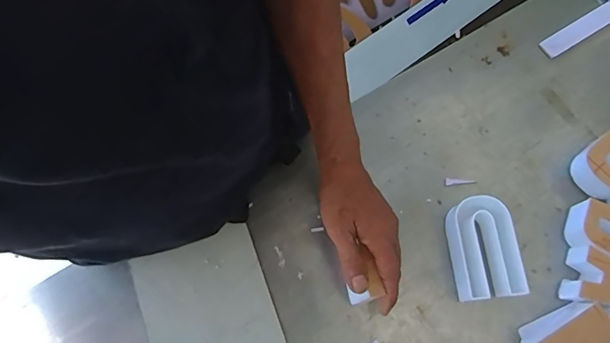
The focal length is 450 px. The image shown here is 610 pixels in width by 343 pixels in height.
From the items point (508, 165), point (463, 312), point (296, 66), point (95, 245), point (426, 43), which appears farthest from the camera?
point (426, 43)

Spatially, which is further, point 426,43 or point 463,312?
point 426,43

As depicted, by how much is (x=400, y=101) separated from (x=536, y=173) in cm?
19.5

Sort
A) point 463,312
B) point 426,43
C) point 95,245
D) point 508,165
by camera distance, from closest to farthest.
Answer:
point 95,245 < point 463,312 < point 508,165 < point 426,43

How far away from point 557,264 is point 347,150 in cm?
30.1

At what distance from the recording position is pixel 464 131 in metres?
0.568

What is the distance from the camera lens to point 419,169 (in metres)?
0.557

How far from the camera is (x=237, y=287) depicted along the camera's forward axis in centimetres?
51.7

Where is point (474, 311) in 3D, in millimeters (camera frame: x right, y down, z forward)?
(192, 158, 500)

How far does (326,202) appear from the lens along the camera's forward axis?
1.410 feet

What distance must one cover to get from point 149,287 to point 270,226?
0.497 feet

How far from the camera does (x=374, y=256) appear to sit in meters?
0.431

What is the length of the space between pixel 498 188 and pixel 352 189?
226 mm

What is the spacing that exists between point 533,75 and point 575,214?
19.7 cm

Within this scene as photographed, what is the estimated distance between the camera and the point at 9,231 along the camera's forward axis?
319 millimetres

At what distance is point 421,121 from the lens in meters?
0.575

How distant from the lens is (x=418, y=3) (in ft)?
4.857

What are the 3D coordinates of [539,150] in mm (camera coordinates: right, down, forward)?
(301, -27, 560)

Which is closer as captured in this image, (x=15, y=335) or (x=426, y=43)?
(x=15, y=335)

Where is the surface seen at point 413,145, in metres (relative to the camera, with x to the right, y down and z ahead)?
(0.140, -0.033, 0.566)

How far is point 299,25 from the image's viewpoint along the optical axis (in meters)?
0.399

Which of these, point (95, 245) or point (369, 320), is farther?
point (369, 320)

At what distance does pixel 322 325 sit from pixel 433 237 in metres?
0.165
